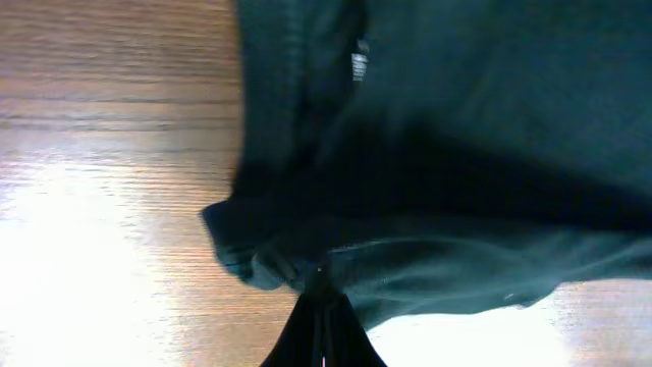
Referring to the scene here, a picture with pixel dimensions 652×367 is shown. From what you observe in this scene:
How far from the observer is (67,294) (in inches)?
6.70

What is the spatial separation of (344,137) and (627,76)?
5.00 inches

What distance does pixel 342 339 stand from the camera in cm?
6.3

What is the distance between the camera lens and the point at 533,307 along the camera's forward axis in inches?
8.75

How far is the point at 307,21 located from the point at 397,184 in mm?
83

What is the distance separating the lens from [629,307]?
0.771 ft

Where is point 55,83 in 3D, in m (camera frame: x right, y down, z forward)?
(-0.100, -0.037, 0.121)

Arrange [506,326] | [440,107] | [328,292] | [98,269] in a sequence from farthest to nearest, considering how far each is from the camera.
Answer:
[506,326] > [98,269] > [440,107] > [328,292]

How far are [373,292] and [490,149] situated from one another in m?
0.10

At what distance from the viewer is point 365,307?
197 millimetres

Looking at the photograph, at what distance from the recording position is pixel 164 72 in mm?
123

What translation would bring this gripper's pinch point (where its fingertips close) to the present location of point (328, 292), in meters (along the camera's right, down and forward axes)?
(0.001, -0.006, -0.009)

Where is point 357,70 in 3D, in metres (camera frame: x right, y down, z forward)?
(0.012, -0.045, 0.132)

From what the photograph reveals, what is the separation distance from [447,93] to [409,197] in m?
0.05

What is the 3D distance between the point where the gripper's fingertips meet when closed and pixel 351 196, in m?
0.07

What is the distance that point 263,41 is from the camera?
4.78 inches

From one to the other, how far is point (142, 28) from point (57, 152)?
2.52 inches

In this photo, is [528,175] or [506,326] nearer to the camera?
[528,175]

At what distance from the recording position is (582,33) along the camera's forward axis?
13.2 centimetres

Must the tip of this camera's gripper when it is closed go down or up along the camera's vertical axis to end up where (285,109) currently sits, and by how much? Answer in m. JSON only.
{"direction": "up", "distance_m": 0.064}

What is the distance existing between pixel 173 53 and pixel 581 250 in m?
0.23

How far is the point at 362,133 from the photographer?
5.74 inches

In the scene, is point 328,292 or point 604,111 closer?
point 328,292

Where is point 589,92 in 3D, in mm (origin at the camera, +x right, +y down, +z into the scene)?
(118, -41, 147)

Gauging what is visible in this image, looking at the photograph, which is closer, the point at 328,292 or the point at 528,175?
the point at 328,292

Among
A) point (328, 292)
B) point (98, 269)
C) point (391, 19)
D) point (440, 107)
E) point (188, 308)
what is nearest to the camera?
point (328, 292)

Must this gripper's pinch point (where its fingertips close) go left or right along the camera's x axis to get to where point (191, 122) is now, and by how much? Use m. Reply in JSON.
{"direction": "left", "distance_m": 0.054}
